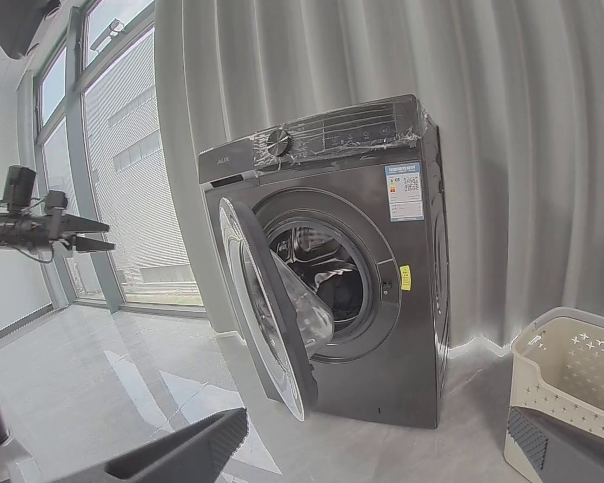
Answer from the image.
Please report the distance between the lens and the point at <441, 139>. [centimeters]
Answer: Estimated at 79.9 centimeters.
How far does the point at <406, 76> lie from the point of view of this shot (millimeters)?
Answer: Around 847 millimeters.
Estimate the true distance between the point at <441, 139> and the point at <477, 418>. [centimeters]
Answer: The distance is about 87.3 centimeters.
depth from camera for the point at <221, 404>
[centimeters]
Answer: 97.6 centimeters, roughly.
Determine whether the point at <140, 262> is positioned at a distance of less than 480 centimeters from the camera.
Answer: yes
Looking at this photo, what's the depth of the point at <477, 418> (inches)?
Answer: The point at <477, 418> sits about 23.6 inches away.
